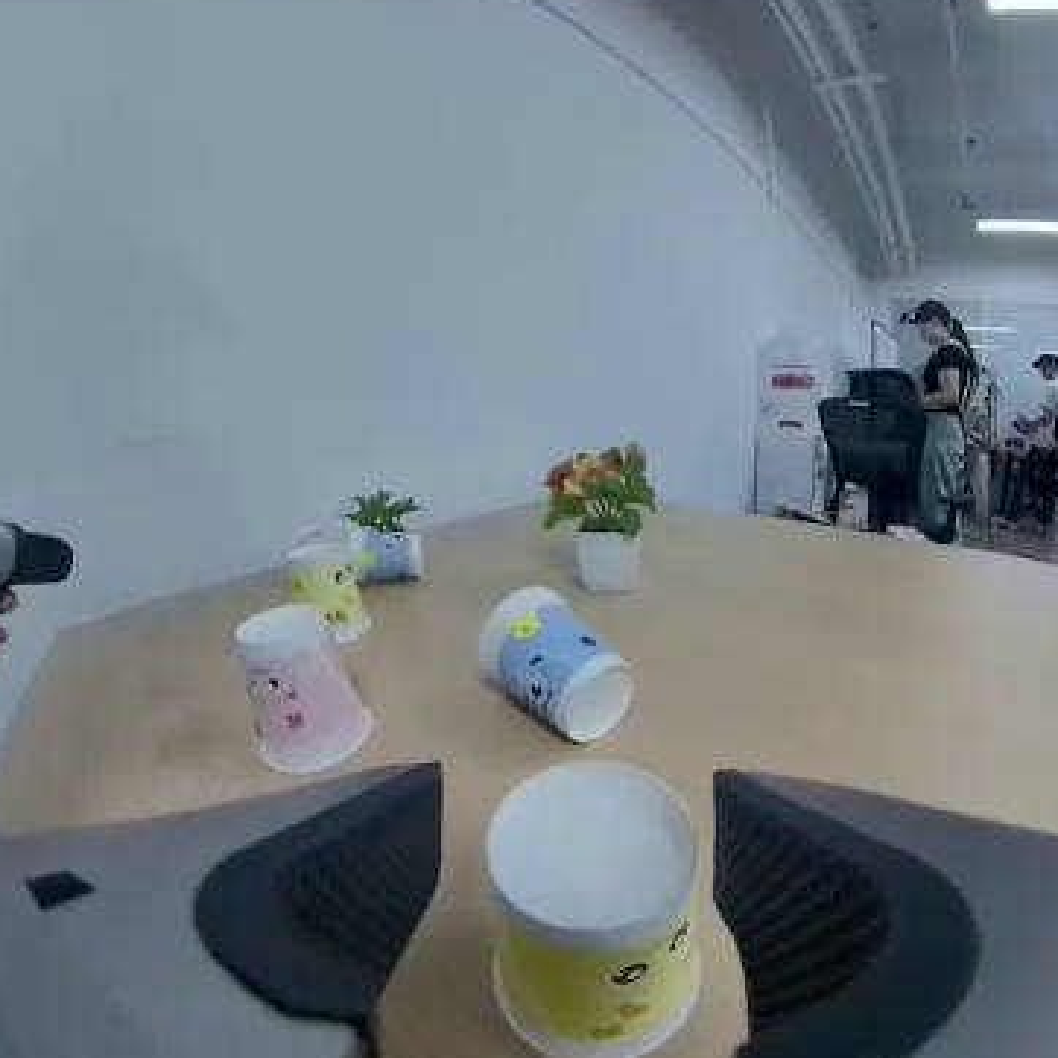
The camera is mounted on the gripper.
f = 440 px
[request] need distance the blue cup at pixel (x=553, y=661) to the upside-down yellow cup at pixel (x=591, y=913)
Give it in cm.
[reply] 17.4 cm
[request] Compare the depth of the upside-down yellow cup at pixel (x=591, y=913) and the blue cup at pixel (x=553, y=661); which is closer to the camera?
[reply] the upside-down yellow cup
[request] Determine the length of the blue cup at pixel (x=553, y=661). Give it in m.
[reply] 0.103 m
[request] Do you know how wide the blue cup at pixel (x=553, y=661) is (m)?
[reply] 0.061 m
